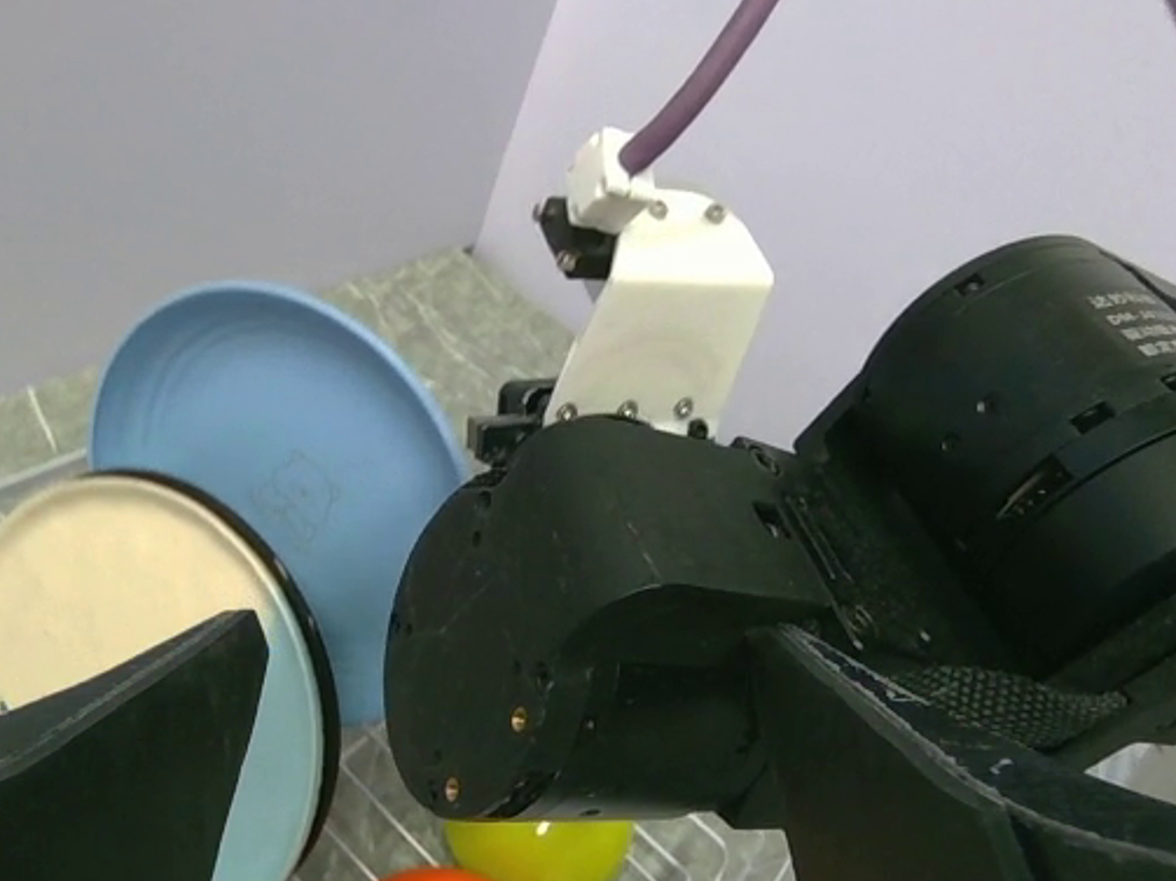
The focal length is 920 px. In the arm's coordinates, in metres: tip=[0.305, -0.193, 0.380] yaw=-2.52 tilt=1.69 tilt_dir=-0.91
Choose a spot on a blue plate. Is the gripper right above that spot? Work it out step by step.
Blue plate: pixel (248, 393)
Going straight down, the gripper lands at: (507, 638)
Offset right in the image ~ -0.079 m
Offset up in the image ~ 0.219 m
Image right, in the arm's axes = (cos(yaw), sin(yaw)) = (cos(-2.52), sin(-2.52)) = (-0.813, -0.582)
Image up, in the arm's axes = (-sin(yaw), cos(yaw)) = (0.582, -0.813)
Move = offset right * image right + offset up * image up = -0.079 * (-0.813, -0.582) + 0.219 * (0.582, -0.813) = (0.192, -0.132) m
Goal = tip + move = (0.305, -0.193) + (0.192, -0.132) = (0.497, -0.325) m
Length of the move = sqrt(0.192**2 + (-0.132)**2) = 0.233 m
Lined up (within 0.02 m)? 0.233 >= 0.02, so no
